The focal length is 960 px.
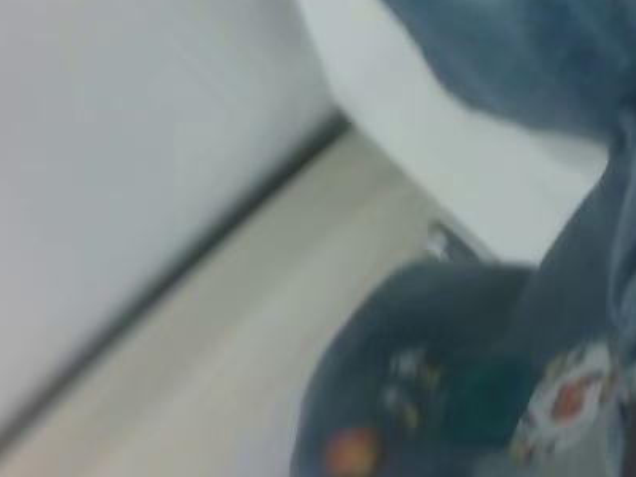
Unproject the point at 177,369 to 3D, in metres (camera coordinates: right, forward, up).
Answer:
(-0.163, 1.132, -0.152)

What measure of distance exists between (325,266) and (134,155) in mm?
313

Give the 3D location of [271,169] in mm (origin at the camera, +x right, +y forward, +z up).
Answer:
(-57, 1164, 84)

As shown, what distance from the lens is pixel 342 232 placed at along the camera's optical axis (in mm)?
1148

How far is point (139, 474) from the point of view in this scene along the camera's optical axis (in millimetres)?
1129

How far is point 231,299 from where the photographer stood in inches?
44.79

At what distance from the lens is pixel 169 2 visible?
0.79 m

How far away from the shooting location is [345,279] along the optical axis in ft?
3.84

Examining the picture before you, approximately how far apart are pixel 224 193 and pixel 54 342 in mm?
254

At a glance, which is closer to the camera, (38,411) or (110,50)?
(110,50)

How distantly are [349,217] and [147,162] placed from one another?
0.28m

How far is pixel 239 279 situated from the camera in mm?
1142

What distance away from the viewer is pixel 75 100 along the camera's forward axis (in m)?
0.81

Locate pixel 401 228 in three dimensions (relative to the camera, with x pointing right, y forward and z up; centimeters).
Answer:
(10.2, 117.7, 1.3)

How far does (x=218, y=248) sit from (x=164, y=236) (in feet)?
0.31

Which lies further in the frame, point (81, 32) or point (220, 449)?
point (220, 449)

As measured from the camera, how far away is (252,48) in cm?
92.5

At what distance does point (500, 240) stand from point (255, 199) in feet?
1.50

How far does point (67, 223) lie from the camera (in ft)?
3.08

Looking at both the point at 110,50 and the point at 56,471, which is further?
the point at 56,471

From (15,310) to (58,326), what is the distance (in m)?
0.09
